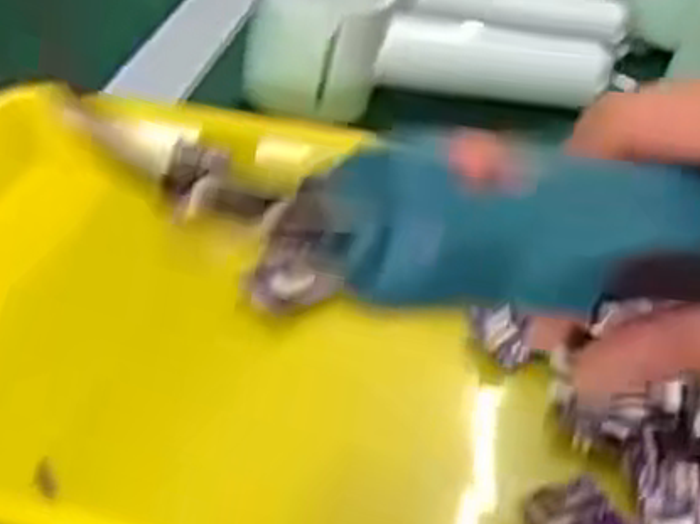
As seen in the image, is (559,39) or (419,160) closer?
(419,160)

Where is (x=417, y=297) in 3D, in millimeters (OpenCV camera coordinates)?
(13, 7, 235)

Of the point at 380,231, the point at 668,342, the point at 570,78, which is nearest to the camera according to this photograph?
the point at 380,231

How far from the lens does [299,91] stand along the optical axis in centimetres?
55.6

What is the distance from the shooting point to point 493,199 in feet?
0.796

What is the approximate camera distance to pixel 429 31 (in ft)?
1.901

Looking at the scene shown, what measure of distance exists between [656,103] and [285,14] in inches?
11.05

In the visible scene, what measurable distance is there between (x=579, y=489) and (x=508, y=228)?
5.56 inches

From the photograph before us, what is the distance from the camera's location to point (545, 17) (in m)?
0.619

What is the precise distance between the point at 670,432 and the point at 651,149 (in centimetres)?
11.7

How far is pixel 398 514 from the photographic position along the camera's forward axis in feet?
1.474

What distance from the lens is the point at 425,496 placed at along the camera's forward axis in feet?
1.474

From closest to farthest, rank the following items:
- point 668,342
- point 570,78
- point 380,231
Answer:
1. point 380,231
2. point 668,342
3. point 570,78

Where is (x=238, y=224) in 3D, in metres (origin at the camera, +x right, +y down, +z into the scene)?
(-0.020, -0.007, 0.217)

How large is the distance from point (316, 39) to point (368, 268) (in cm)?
32.8

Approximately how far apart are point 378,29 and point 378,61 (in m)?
0.026

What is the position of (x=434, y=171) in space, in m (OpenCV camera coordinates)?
(0.017, -0.018, 0.238)

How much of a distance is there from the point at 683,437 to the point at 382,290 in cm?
17.8

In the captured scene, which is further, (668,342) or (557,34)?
(557,34)

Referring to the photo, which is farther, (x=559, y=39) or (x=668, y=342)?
(x=559, y=39)

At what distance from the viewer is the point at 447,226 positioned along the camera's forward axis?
9.18 inches

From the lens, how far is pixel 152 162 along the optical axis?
0.512 m

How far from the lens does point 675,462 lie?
360mm
